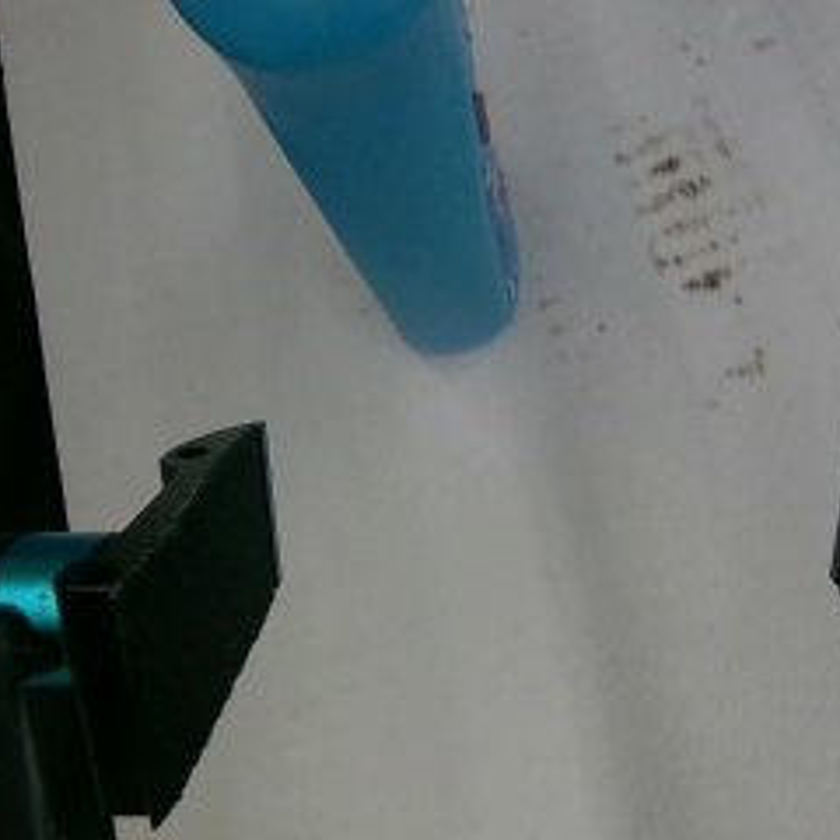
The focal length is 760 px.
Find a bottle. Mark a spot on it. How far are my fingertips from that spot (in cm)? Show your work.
Where the fingertips would meet: pixel (535, 463), depth ~ 11.2 cm
Bottle: pixel (355, 71), depth ~ 11.9 cm
Ahead = object depth - fingertip depth = 11.9 - 11.2 = 0.7 cm
Right of the fingertips ~ -2.8 cm
Down from the fingertips ~ -6.1 cm
Distance = sqrt(ahead**2 + right**2 + down**2) = sqrt(0.7**2 + (-2.8)**2 + (-6.1)**2) = 6.7 cm
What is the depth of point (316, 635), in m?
0.249
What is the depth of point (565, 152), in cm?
27.7
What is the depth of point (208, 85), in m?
0.301
